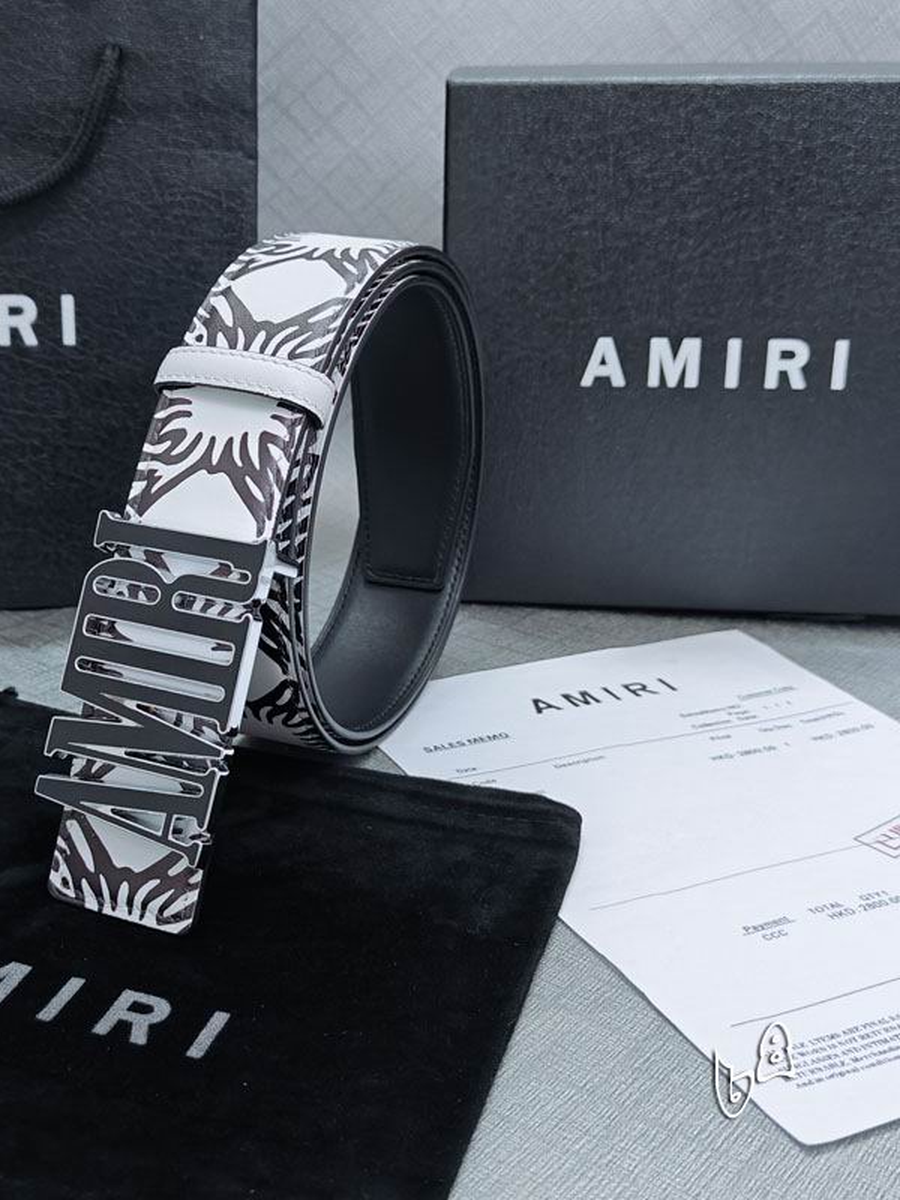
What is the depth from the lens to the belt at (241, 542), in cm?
43.3
